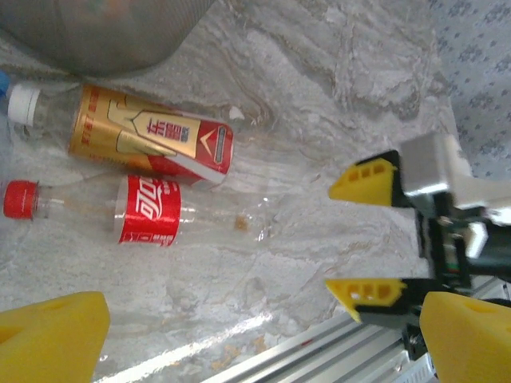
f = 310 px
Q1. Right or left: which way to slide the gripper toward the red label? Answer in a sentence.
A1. Relative to the end effector, the red label falls on the left.

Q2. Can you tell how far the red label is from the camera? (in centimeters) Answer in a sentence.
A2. The camera sees the red label at a depth of 25.9 centimetres.

